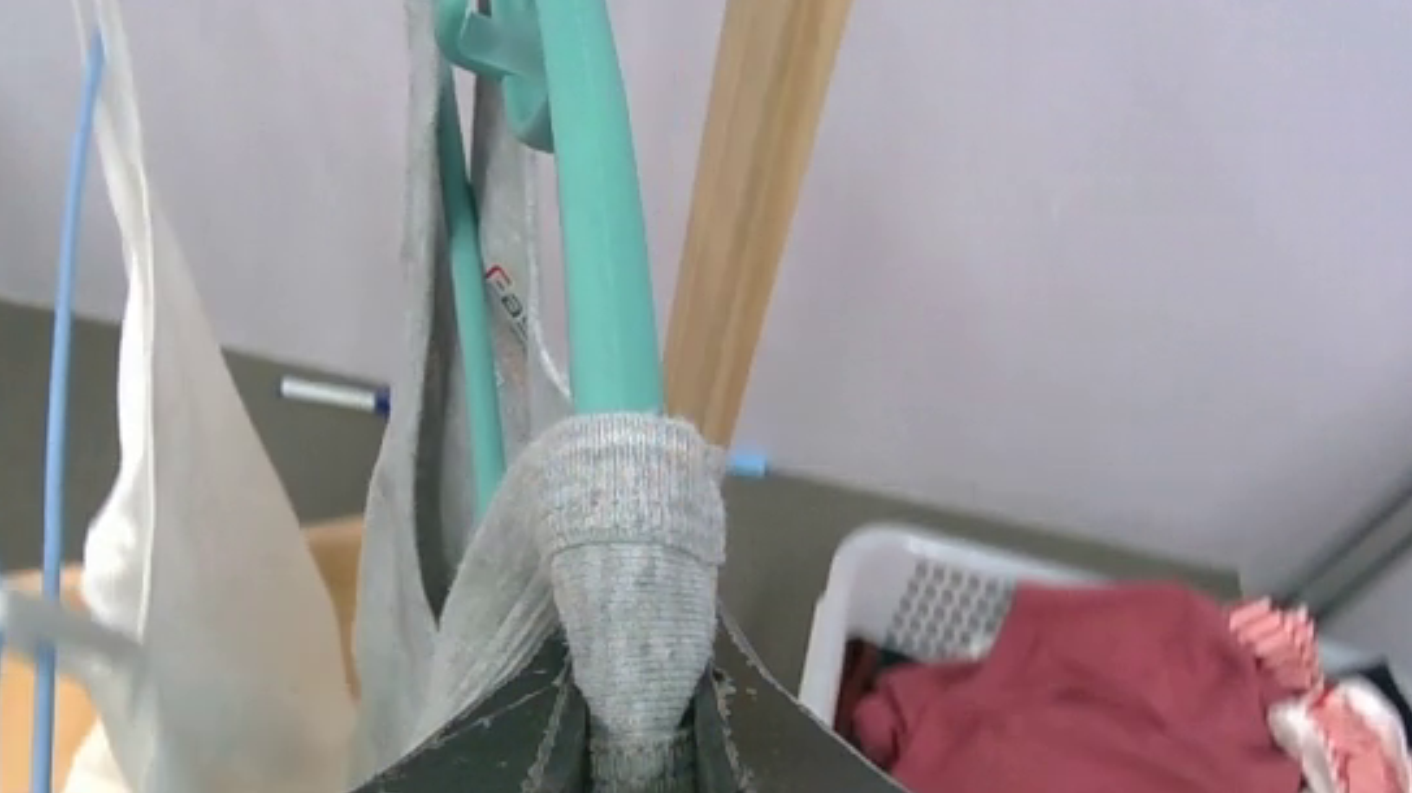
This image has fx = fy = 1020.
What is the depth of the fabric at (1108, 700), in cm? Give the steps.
Actual size ≈ 20.5 cm
Opposite edges: (867, 698), (1267, 702)
Size in the image = √((1267 - 867)² + (702 - 698)²) = 400 px
Depth = focal length × actual size / size in the image = 1020 × 20.5 / 400 = 52.3 cm
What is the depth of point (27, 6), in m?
0.56
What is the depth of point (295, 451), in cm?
69.1
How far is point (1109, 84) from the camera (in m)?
0.49
